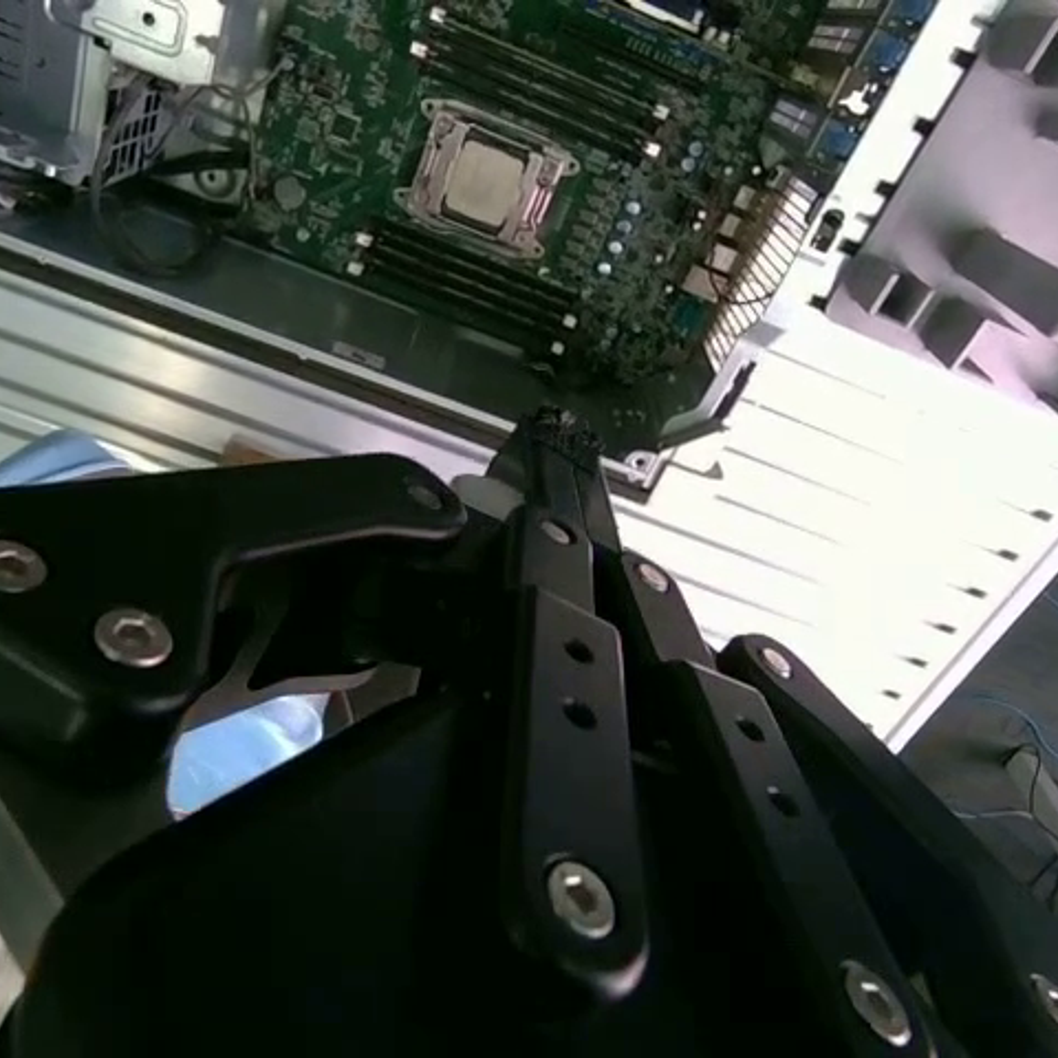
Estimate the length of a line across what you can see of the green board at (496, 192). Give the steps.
Physical size ≈ 30.0 cm
Edges: (261, 192), (737, 192)
Apparent size = 737 − 261 = 476 px
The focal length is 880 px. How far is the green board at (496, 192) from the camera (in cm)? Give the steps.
Distance = focal length × physical size / apparent size = 880 × 30.0 / 476 = 55.5 cm
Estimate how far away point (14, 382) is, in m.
0.669
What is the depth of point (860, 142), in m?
0.387
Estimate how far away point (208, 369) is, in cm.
65.3
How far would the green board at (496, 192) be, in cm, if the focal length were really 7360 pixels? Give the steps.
Distance = focal length × physical size / apparent size = 7360 × 30.0 / 476 = 463.9 cm
